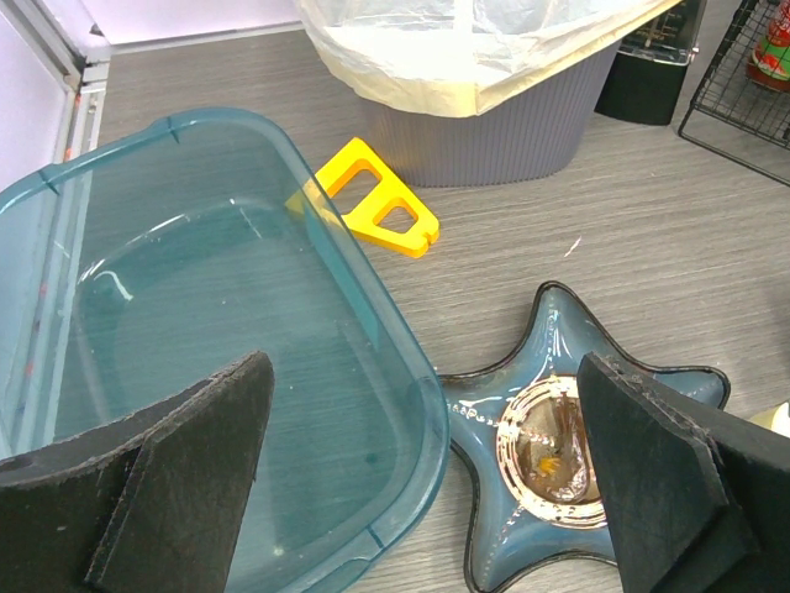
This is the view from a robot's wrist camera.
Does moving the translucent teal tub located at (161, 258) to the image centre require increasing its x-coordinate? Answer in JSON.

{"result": "yes"}

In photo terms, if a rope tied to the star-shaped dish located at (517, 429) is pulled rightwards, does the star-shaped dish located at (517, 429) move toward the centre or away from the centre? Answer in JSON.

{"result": "away from the centre"}

